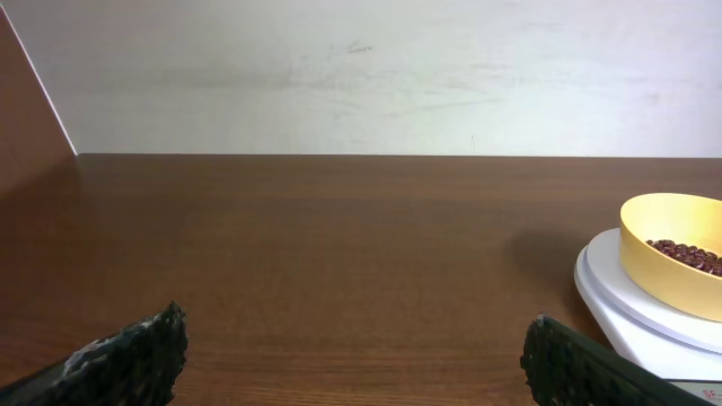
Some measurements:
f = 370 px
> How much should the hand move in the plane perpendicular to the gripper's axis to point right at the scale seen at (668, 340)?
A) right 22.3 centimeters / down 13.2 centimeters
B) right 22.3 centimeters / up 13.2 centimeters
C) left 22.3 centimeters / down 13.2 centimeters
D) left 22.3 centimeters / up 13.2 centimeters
A) right 22.3 centimeters / down 13.2 centimeters
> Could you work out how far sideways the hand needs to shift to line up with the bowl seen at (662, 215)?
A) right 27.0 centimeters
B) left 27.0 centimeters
A) right 27.0 centimeters
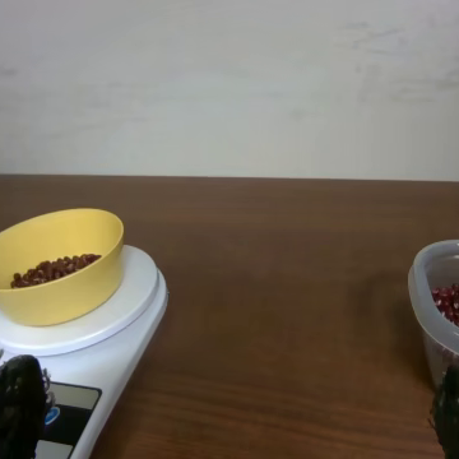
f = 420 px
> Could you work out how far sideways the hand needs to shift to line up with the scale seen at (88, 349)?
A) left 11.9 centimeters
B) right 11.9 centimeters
A) left 11.9 centimeters
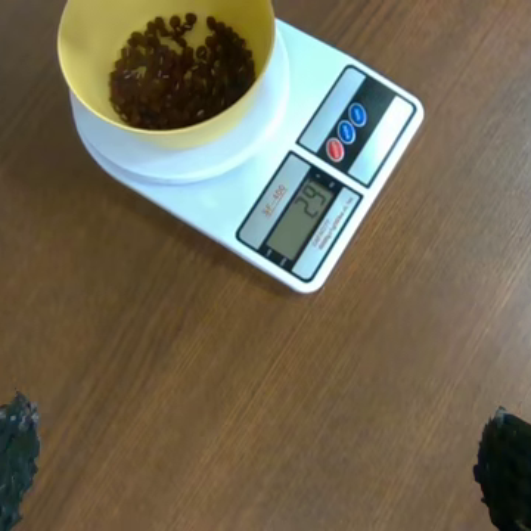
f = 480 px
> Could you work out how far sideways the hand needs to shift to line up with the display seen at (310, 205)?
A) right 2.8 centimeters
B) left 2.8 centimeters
A) right 2.8 centimeters
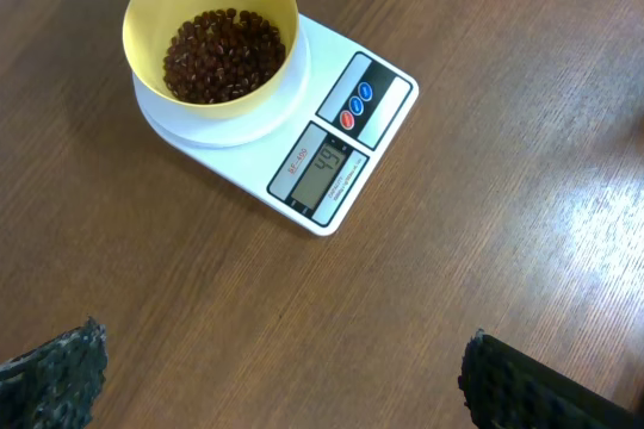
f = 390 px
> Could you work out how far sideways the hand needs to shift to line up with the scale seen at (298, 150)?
Right 0.7 centimeters
